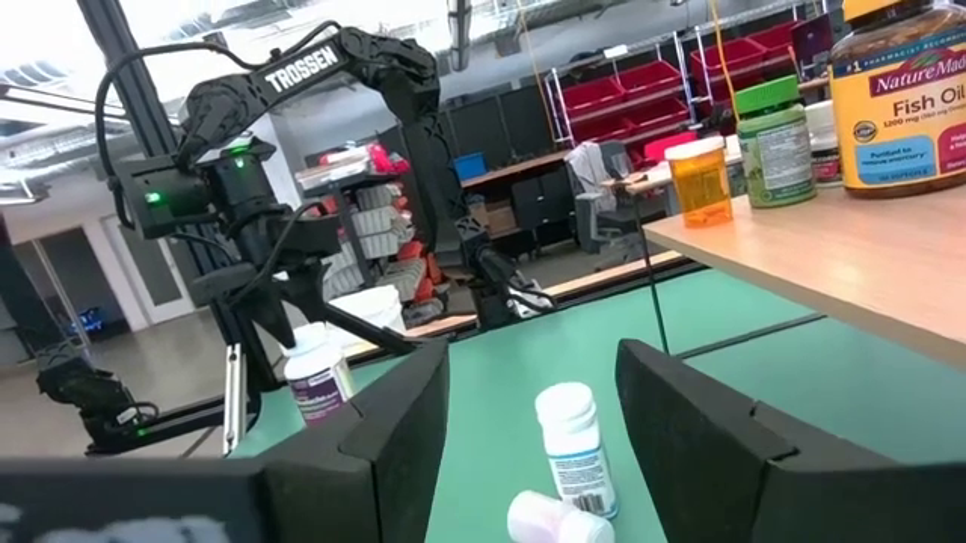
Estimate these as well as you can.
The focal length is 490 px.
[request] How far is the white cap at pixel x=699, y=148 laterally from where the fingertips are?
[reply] right: 6.3 inches
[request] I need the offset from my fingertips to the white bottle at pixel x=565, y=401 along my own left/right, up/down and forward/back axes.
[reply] right: 1.7 inches, then down: 5.4 inches, then forward: 6.9 inches
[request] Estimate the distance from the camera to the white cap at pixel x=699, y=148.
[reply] 15.3 inches
